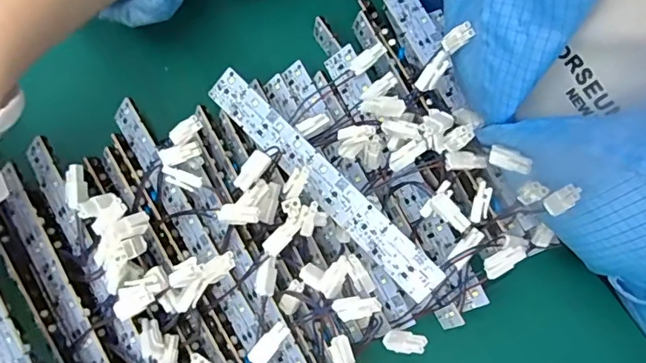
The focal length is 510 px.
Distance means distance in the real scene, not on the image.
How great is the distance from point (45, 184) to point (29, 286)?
63 millimetres

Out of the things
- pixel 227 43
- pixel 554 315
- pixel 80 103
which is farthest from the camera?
pixel 554 315

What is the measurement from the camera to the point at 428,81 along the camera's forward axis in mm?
305

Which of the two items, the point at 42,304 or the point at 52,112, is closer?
the point at 42,304

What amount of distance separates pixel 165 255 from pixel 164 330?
0.045 metres

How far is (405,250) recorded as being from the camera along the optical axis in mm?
303

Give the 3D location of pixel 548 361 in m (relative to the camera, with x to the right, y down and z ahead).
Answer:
(0.195, 0.156, 0.443)

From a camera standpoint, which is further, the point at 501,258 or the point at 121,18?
the point at 121,18

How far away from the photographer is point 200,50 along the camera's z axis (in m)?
0.394

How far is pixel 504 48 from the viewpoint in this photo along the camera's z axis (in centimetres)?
24.5

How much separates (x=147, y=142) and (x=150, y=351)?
0.133m

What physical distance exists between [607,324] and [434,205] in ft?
0.813

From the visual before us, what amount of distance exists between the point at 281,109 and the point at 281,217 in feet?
0.273

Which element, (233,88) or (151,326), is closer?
(151,326)

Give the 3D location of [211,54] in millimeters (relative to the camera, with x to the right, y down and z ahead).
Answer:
(-87, -99, 398)

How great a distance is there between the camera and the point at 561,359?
1.446 ft

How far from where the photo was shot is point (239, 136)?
0.353 meters

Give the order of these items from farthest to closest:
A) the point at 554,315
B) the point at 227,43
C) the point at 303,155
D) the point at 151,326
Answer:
the point at 554,315 → the point at 227,43 → the point at 303,155 → the point at 151,326

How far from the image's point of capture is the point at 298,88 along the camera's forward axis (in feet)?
1.206

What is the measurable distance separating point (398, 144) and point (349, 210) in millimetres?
53

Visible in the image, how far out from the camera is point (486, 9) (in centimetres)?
24.6

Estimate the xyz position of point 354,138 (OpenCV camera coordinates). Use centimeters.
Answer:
(1.8, -2.5, 29.9)

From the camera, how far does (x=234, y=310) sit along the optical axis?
0.320 meters
